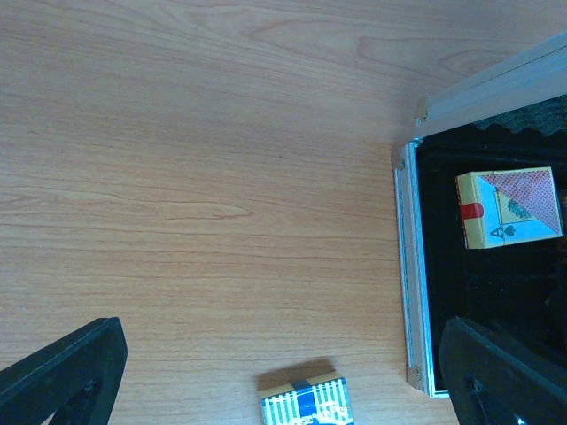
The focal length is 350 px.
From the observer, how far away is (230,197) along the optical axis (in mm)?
285

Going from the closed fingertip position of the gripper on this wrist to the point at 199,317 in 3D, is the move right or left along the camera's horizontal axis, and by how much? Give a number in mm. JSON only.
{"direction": "left", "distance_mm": 62}

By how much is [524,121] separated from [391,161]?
111 millimetres

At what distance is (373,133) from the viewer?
32.5 cm

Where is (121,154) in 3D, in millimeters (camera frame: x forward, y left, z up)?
(271, 125, 47)

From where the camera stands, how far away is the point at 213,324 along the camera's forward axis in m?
0.265

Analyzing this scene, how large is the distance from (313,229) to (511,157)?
0.629ft

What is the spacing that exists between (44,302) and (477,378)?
26.9 centimetres

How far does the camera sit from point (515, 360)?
0.220ft

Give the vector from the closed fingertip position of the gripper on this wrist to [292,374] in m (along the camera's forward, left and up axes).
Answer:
(0.176, -0.009, -0.092)

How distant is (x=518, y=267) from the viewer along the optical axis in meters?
0.319

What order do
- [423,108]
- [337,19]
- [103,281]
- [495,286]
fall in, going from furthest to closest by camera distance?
[337,19] > [495,286] > [423,108] > [103,281]

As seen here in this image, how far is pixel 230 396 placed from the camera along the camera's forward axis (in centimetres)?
25.8

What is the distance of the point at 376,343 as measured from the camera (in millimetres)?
290

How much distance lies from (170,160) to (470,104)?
22.3 cm

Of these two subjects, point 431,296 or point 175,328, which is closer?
point 175,328

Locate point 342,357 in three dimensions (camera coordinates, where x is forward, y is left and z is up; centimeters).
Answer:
(28.2, -5.1, -11.7)

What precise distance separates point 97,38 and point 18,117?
0.294ft

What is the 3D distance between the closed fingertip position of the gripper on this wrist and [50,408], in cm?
5.4

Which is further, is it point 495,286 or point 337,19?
point 337,19

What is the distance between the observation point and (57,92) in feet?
0.882

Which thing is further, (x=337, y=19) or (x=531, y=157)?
(x=337, y=19)

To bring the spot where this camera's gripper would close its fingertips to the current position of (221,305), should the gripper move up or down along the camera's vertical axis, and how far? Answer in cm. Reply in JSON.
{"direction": "down", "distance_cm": 3.7}

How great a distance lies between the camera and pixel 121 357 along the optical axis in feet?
0.310

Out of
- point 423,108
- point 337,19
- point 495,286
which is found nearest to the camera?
point 423,108

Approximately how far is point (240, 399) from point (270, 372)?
30 millimetres

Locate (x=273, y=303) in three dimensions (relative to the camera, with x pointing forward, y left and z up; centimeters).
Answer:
(27.7, 0.5, -7.1)
